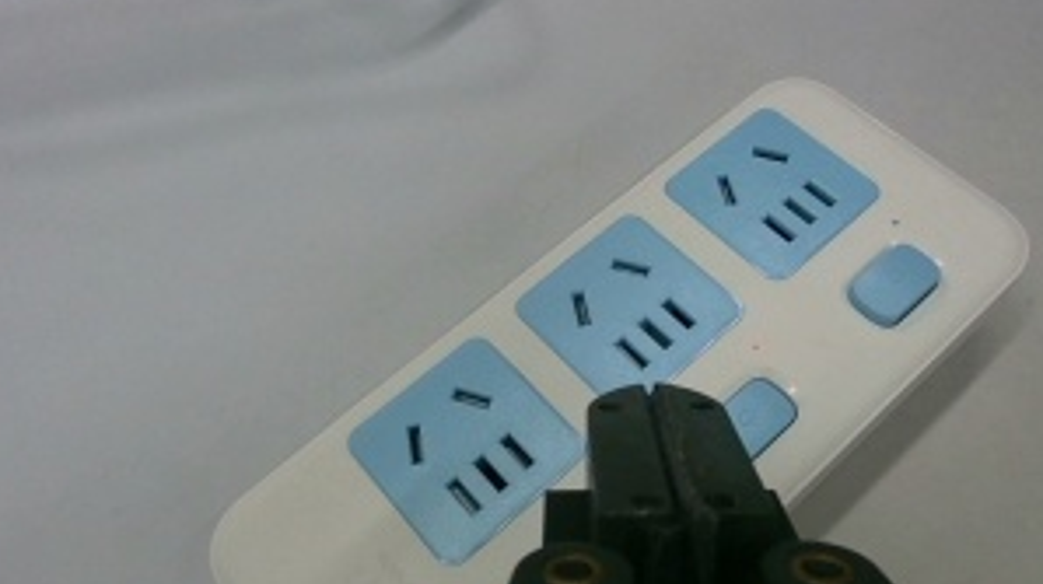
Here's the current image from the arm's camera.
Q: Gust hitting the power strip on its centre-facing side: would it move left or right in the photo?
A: Right
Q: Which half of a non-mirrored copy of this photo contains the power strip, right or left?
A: Right
